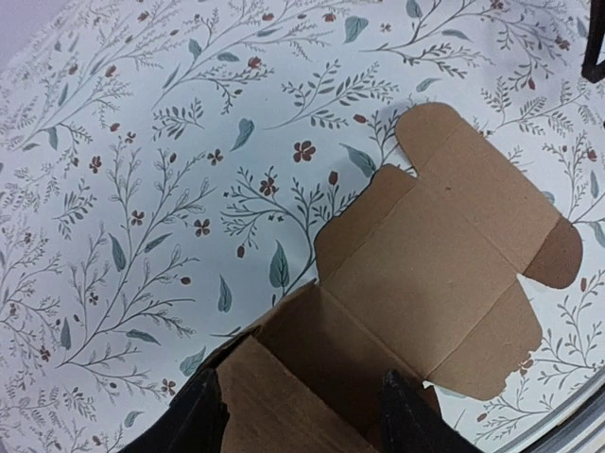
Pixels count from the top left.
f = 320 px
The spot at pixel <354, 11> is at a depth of 9 inches.
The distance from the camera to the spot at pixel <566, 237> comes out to 7 inches.
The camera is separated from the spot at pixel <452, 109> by 8 inches.
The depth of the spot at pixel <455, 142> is 8 inches.
